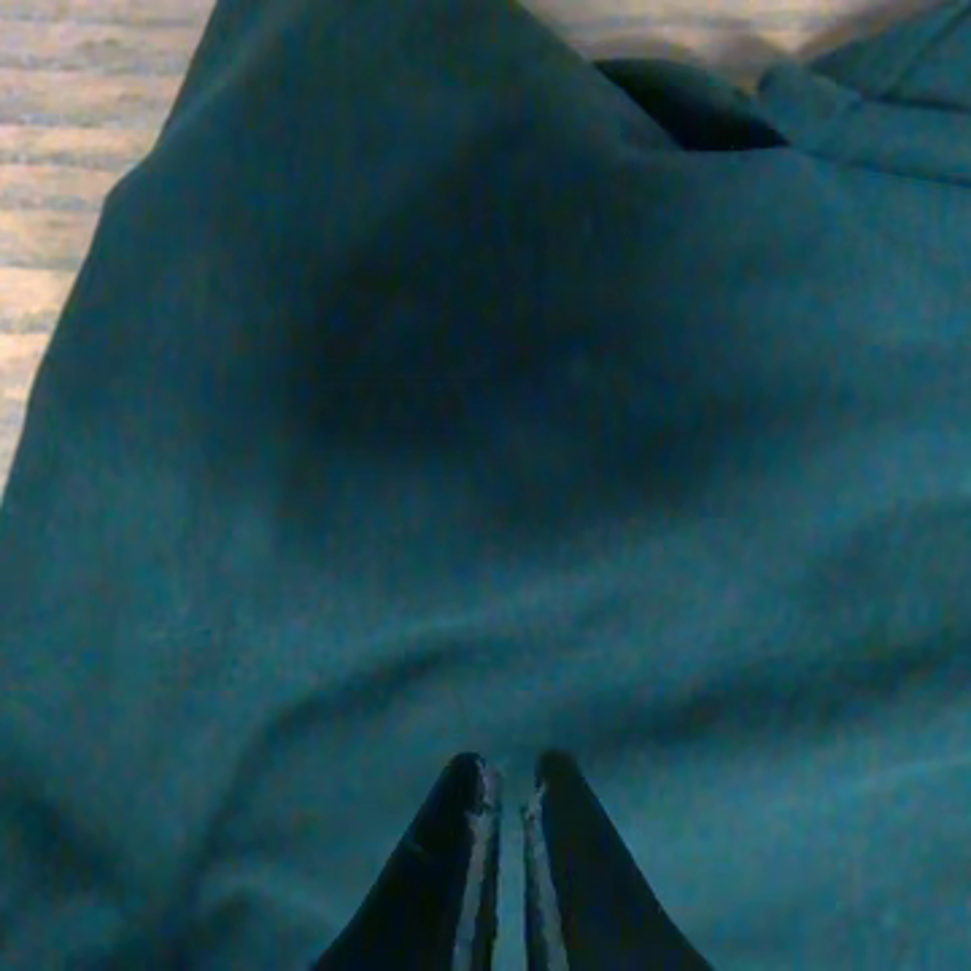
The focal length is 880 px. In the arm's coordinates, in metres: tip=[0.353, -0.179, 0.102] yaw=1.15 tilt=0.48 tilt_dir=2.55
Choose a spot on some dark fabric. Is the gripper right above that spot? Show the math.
Dark fabric: at (637, 422)
Spot straight below the gripper: (453, 643)
Gap right in the image ≈ 0.042 m
Gap up in the image ≈ 0.051 m
Image right, in the arm's axes = (cos(yaw), sin(yaw)) = (cos(1.15), sin(1.15)) = (0.408, 0.913)
Image up, in the arm's axes = (-sin(yaw), cos(yaw)) = (-0.913, 0.408)
Move = gap right × image right + gap up × image up = 0.042 × (0.408, 0.913) + 0.051 × (-0.913, 0.408) = (-0.029, 0.059) m
New position = tip + move = (0.353, -0.179) + (-0.029, 0.059) = (0.324, -0.120) m
Distance to move = √((-0.029)² + 0.059²) = 0.066 m
Lined up (within 0.02 m)? 0.066 ≥ 0.02, so no
